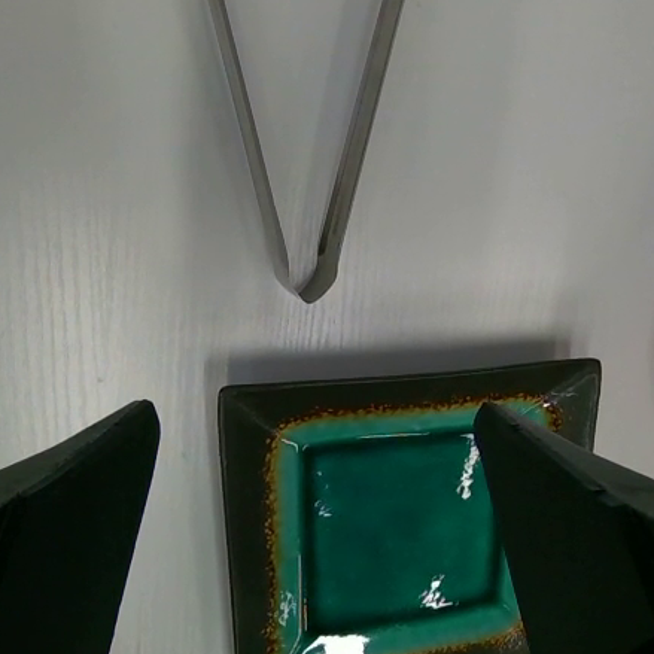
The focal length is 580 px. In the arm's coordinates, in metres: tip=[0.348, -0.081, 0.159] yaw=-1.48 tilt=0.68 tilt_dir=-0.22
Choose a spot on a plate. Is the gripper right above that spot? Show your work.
Plate: at (371, 583)
Where the gripper would land: (255, 315)
Gap right in the image ≈ 0.063 m
Gap up in the image ≈ -0.157 m
Image right, in the arm's axes = (cos(yaw), sin(yaw)) = (cos(-1.48), sin(-1.48)) = (0.091, -0.996)
Image up, in the arm's axes = (-sin(yaw), cos(yaw)) = (0.996, 0.091)
Move = gap right * image right + gap up * image up = 0.063 * (0.091, -0.996) + (-0.157) * (0.996, 0.091) = (-0.151, -0.077) m
Goal = tip + move = (0.348, -0.081) + (-0.151, -0.077) = (0.197, -0.158) m
Distance to move = sqrt((-0.151)^2 + (-0.077)^2) = 0.169 m
Lined up (within 0.02 m)? 0.169 >= 0.02, so no
